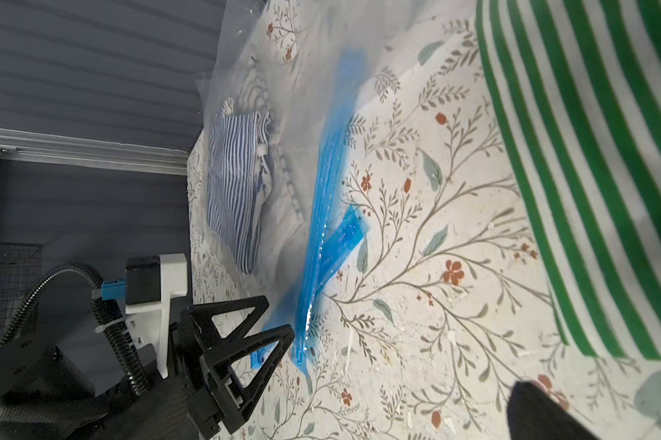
vertical offset of the green-striped garment at (660, 152) from the tool axis in the end effector's frame in cm? Spell it out. -> Up by six centimetres.
What's the sideways correction so the jaws line up with the green-striped garment at (660, 152) in cm? Spell it out. -> Right by ten centimetres.
How far ahead along the tool axis is the green-striped garment at (660, 152) from the TCP in cm? Spell it out. -> Four centimetres.
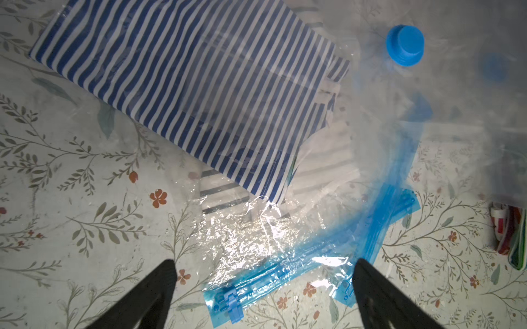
vertical offset of the blue valve cap at (405, 45) from the tool axis in the end effector's frame in cm? Spell it out. -> Up by eleven centimetres.
What's the sideways correction so the jaws line up with the blue valve cap at (405, 45) in cm? Spell it out. -> Right by twenty centimetres.
How far ahead along the tool axis is the vacuum bag at (242, 236) from the TCP in cm? Spell it out. -> Nine centimetres.
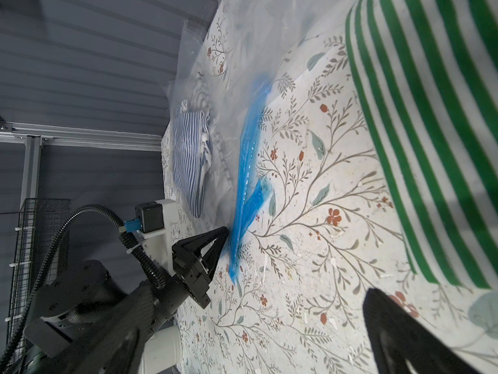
vertical offset of the green-striped garment at (463, 119) from the tool axis in the end effector's frame in cm? Spell it out. -> Up by seven centimetres.
What's the sideways correction so the jaws line up with the green-striped garment at (463, 119) in cm? Spell it out. -> Right by nine centimetres.
How far ahead along the tool axis is the green-striped garment at (463, 119) from the TCP in cm? Spell it out. -> Three centimetres.
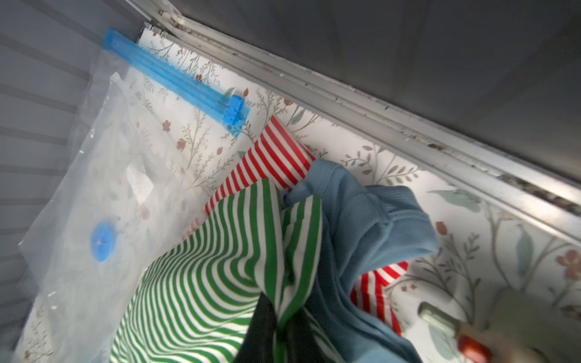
vertical offset of the red-striped cloth at (277, 157) from the tool axis in the end effector's frame in cm? Spell it out. -> Up by two centimetres.
How far ahead along the tool axis is the red-striped cloth at (277, 157) from the TCP in cm? Spell it out. -> Eleven centimetres.
